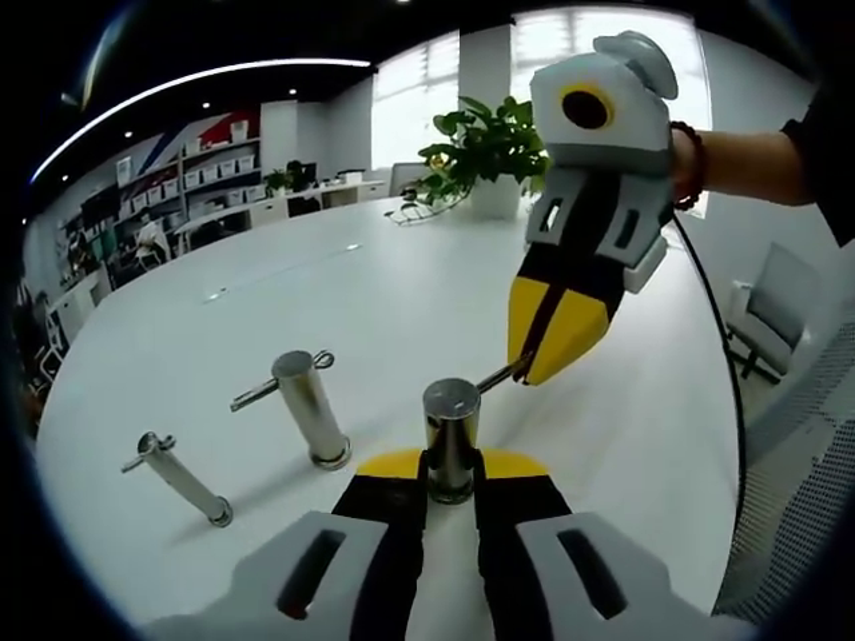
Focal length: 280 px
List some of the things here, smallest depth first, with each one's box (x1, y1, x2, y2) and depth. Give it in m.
1. green potted plant: [405, 96, 549, 219]; 0.602 m
2. gray office chair: [389, 163, 430, 198]; 1.858 m
3. green potted plant: [265, 170, 293, 198]; 2.466 m
4. white storage box: [230, 120, 248, 143]; 2.872 m
5. white storage box: [219, 159, 236, 178]; 3.048 m
6. white storage box: [238, 154, 255, 174]; 3.244 m
7. white storage box: [227, 190, 243, 207]; 3.347 m
8. white storage box: [244, 186, 266, 203]; 3.549 m

